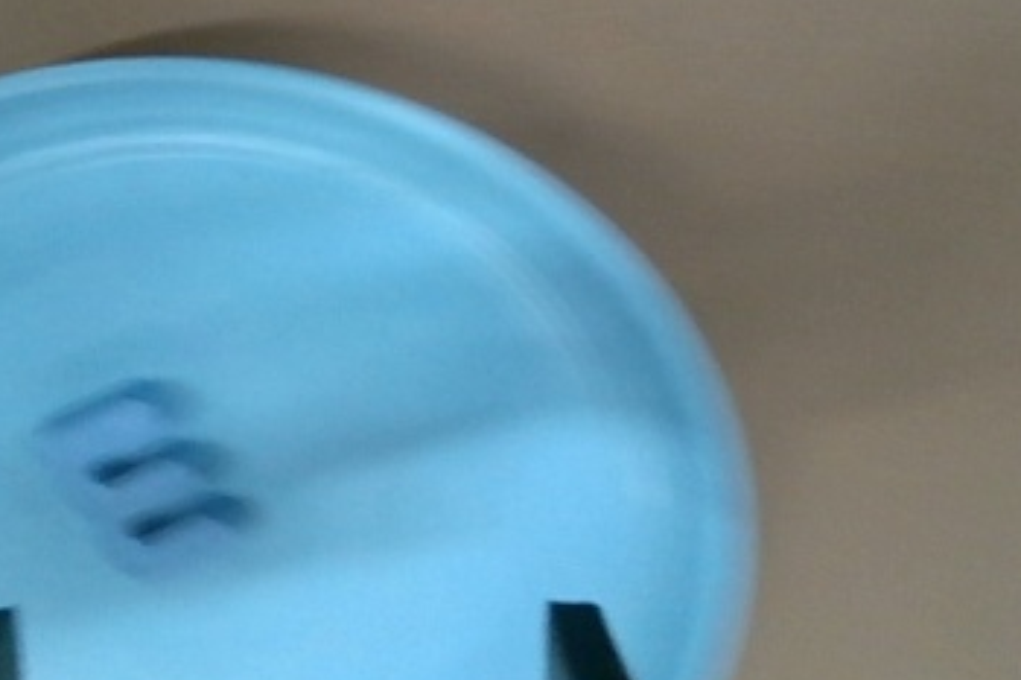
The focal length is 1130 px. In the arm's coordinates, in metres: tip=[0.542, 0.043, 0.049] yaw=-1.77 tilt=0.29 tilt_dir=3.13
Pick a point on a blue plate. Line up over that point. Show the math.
Blue plate: pixel (226, 369)
Going straight down, the gripper lands at: (285, 447)
Offset right in the image ≈ -0.011 m
Offset up in the image ≈ 0.017 m
Image right, in the arm's axes = (cos(yaw), sin(yaw)) = (cos(-1.77), sin(-1.77)) = (-0.198, -0.980)
Image up, in the arm's axes = (-sin(yaw), cos(yaw)) = (0.980, -0.198)
Move = offset right × image right + offset up × image up = -0.011 × (-0.198, -0.980) + 0.017 × (0.980, -0.198) = (0.019, 0.007) m
Goal = tip + move = (0.542, 0.043) + (0.019, 0.007) = (0.561, 0.050) m
Length of the move = √(0.019² + 0.007²) = 0.02025 m
Lined up before the move (within 0.02 m)? 0.02025 ≥ 0.02, so no
